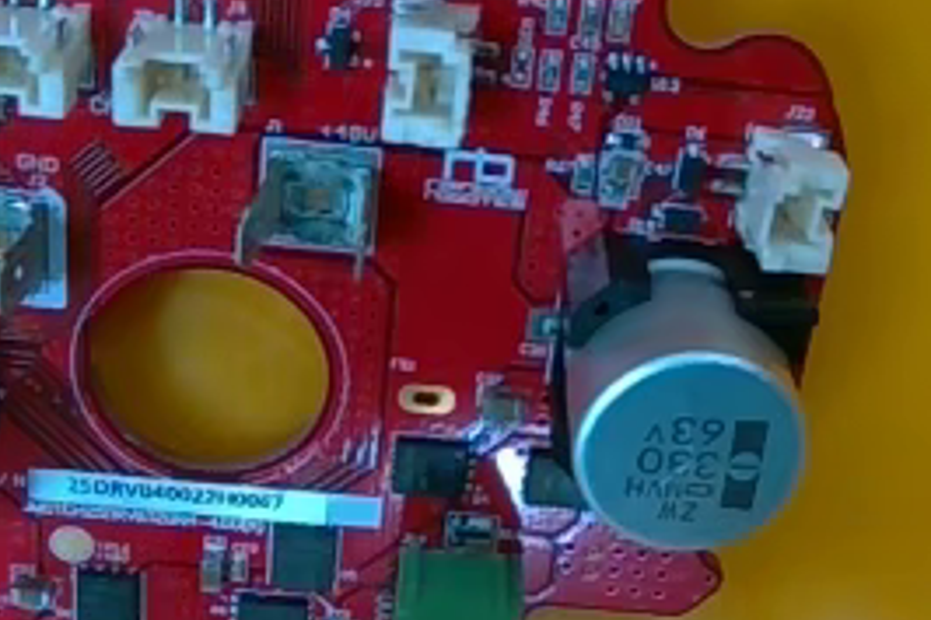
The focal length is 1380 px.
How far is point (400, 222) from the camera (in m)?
0.101
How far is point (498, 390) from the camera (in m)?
0.106
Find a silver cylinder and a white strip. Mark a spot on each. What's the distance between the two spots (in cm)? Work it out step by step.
Silver cylinder: pixel (680, 411), depth ~ 8.9 cm
White strip: pixel (40, 492), depth ~ 10.9 cm
Offset in the image plane ~ 5.0 cm
Depth offset = 10.9 - 8.9 = 2.0 cm
Distance = sqrt(offset in the image plane**2 + depth offset**2) = sqrt(5.0**2 + 2.0**2) = 5.4 cm
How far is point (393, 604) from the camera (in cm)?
11.4
